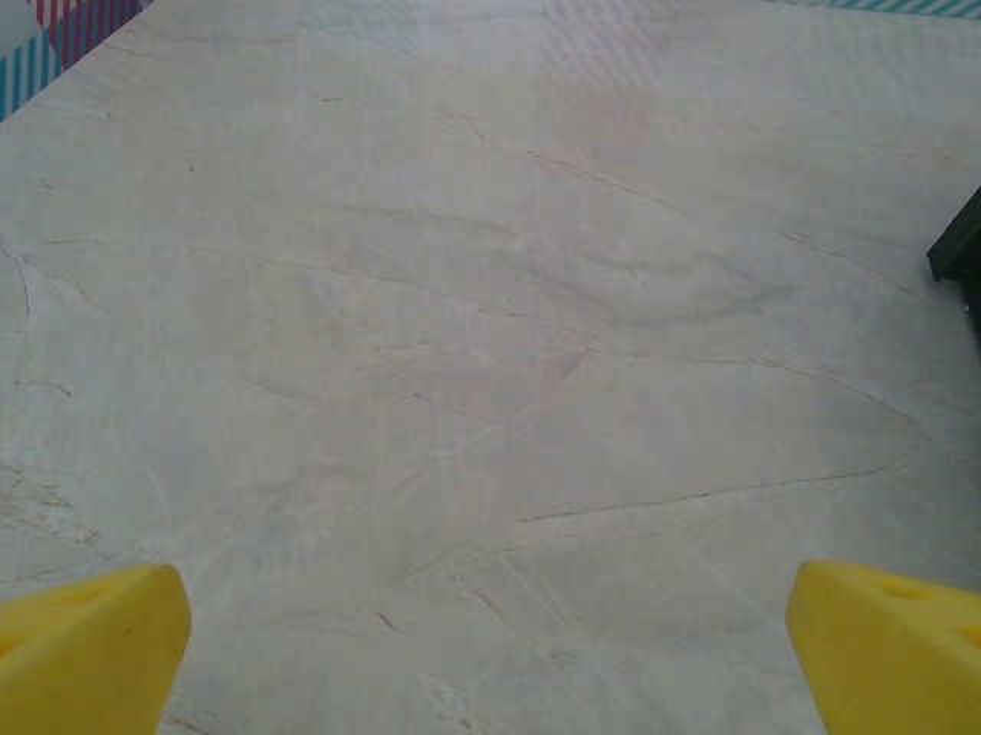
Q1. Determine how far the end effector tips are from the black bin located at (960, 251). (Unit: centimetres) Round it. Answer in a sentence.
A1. The gap is 20cm.

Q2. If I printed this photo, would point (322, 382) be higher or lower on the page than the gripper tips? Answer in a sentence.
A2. In the photo, point (322, 382) appears higher than the gripper tips.

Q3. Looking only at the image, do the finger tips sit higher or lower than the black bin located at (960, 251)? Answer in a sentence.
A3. The finger tips are lower in the image.

